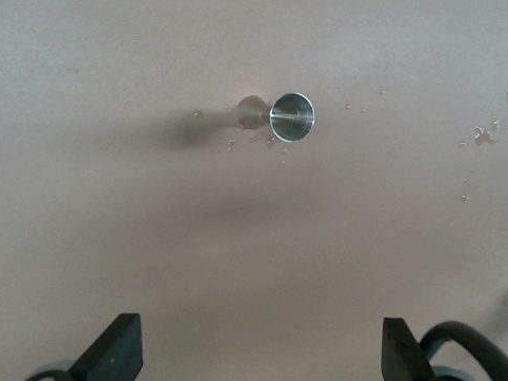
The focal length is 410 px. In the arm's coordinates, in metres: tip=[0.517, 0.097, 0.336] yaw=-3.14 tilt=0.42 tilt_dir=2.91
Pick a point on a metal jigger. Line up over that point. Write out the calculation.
Metal jigger: pixel (290, 116)
Going straight down, the gripper lands at: (161, 188)
Gap right in the image ≈ 0.118 m
Gap up in the image ≈ 0.080 m
Image right, in the arm's axes = (cos(yaw), sin(yaw)) = (cos(-3.14), sin(-3.14)) = (-1.000, -0.002)
Image up, in the arm's axes = (-sin(yaw), cos(yaw)) = (0.002, -1.000)
Move = gap right × image right + gap up × image up = 0.118 × (-1.000, -0.002) + 0.080 × (0.002, -1.000) = (-0.118, -0.080) m
Goal = tip + move = (0.517, 0.097) + (-0.118, -0.080) = (0.399, 0.017) m
Distance to move = √((-0.118)² + (-0.080)²) = 0.143 m
Lined up before the move (within 0.02 m)? 0.143 ≥ 0.02, so no
